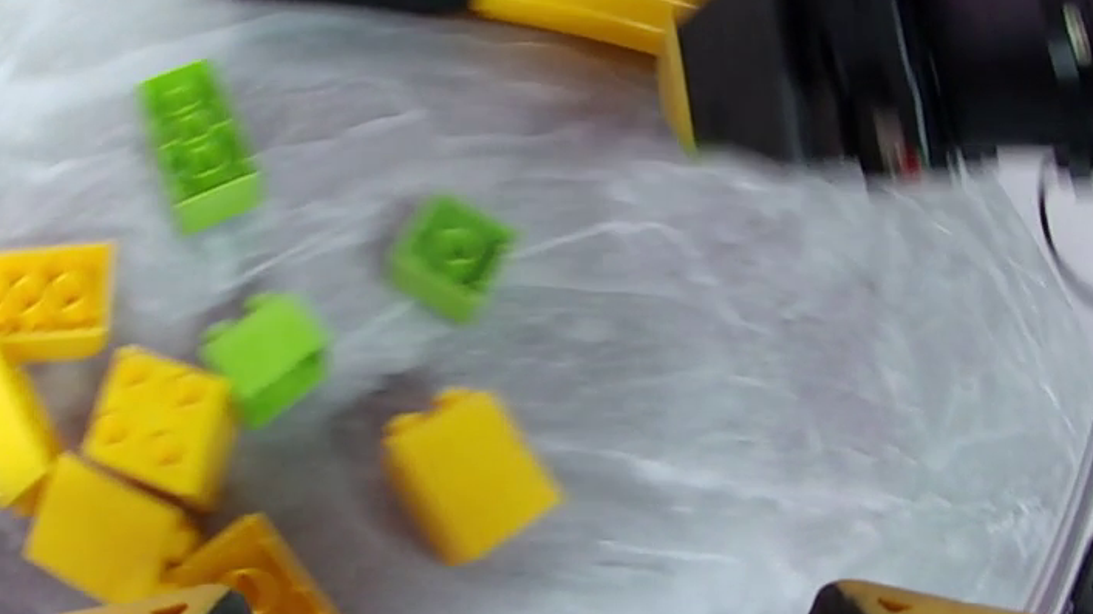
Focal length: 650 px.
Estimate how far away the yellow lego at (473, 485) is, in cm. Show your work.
True size ~ 4.0 cm
Edges: (424, 413), (509, 537)
Apparent size = sqrt((509 - 424)**2 + (537 - 413)**2) = 150 px
Distance from the camera = focal length * true size / apparent size = 650 * 4.0 / 150 = 17.3 cm
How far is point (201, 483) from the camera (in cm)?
14.7
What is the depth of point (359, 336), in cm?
20.9
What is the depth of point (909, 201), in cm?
35.1
